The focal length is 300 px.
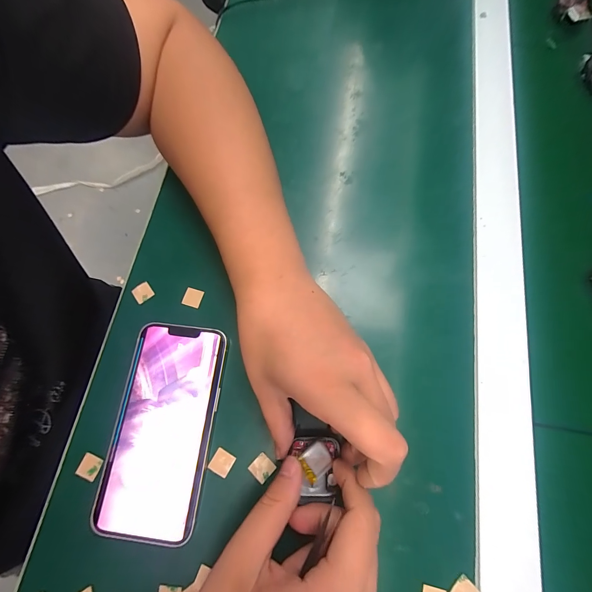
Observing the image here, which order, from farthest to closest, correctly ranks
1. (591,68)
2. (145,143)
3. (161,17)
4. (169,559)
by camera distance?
(145,143)
(591,68)
(161,17)
(169,559)

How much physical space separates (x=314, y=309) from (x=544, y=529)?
1204 millimetres

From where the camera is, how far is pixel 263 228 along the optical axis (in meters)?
0.209

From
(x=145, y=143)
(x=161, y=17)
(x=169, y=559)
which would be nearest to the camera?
(x=169, y=559)

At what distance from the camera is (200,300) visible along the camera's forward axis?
10.08 inches

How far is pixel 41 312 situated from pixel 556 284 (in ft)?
1.469

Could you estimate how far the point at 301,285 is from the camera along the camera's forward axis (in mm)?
201

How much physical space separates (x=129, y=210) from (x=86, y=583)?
3.982ft

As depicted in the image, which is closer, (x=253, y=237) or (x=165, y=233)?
(x=253, y=237)

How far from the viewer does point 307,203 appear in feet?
0.919

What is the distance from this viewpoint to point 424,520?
0.203 meters

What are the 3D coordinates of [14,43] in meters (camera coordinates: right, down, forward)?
(-0.152, -0.136, 0.161)

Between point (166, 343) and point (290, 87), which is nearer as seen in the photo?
point (166, 343)

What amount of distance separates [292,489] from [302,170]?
26.1cm

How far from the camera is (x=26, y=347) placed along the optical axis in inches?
8.84

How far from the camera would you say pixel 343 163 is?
0.292 meters

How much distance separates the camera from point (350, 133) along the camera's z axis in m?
0.301

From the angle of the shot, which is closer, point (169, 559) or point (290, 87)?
point (169, 559)

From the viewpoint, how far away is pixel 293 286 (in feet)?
0.651

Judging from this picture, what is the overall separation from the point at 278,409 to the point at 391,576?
131 millimetres

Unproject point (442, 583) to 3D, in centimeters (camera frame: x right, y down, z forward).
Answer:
(9.5, 18.6, 19.3)

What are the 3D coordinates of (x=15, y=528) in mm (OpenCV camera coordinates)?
(-233, 193, 247)

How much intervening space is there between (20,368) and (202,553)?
0.616ft
